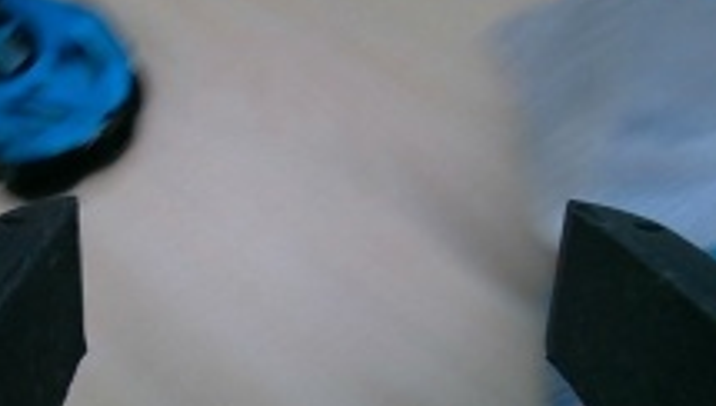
Operator: How much distance separates the camera from the spot at pixel (181, 91)? (Unit: inches) Leave out the unit.
Robot: 9.8
Operator: Depth estimate for the spot at pixel (124, 78), please. (Unit: inches) Leave out the unit.
Robot: 8.8
Operator: how far away is the spot at pixel (284, 397) from the camera in this shot
(Unit: inches) Leave out the unit.
Robot: 7.3
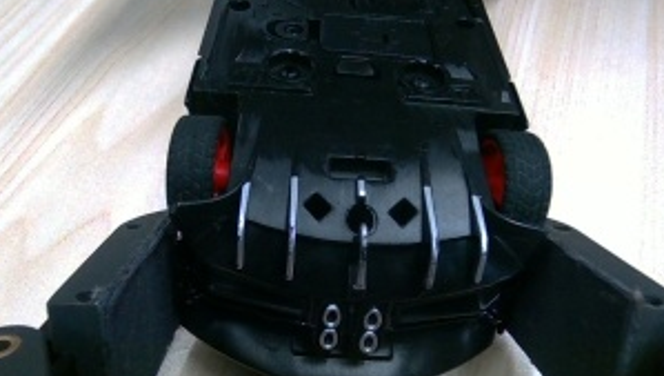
Operator: How much distance separates the camera from the spot at pixel (556, 103)? (Unit: inches) Leave out the unit.
Robot: 5.7
Operator: Depth estimate for the spot at pixel (72, 156), please. (Unit: inches) Leave out the unit.
Robot: 5.3
Operator: how far away is the spot at pixel (196, 132) from the camera in this shot
(Unit: inches) Leave out the unit.
Robot: 3.1
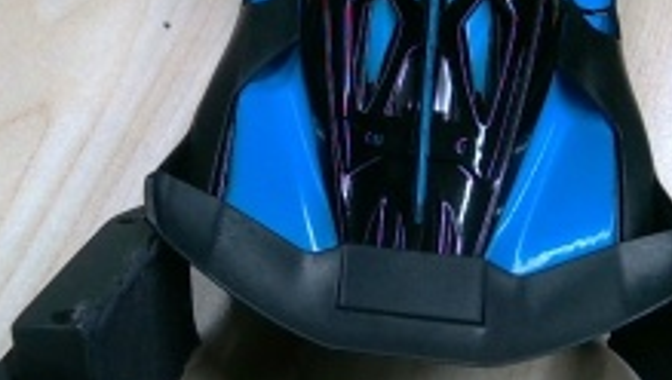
Operator: How much distance separates the camera from the toy car seen at (424, 62)? (Unit: inches) Leave out the unit.
Robot: 3.3
Operator: Depth estimate for the spot at pixel (29, 68), please. (Unit: inches) Leave out the unit.
Robot: 5.4
Operator: how far away is the spot at pixel (250, 179) from the camera in this shot
(Unit: inches) Leave out the unit.
Robot: 3.2
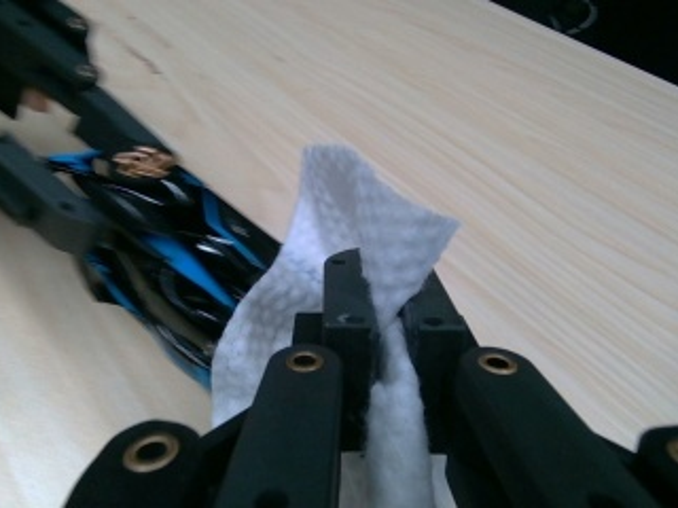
Operator: How much distance separates the camera from the car seen at (176, 265)? (Unit: inches) Leave out the unit.
Robot: 5.4
Operator: Depth estimate for the spot at pixel (7, 392), please. (Unit: inches) Leave out the unit.
Robot: 6.1
Operator: how far away is the spot at pixel (30, 123) from the camera in this shot
(Unit: inches) Leave out the unit.
Robot: 9.8
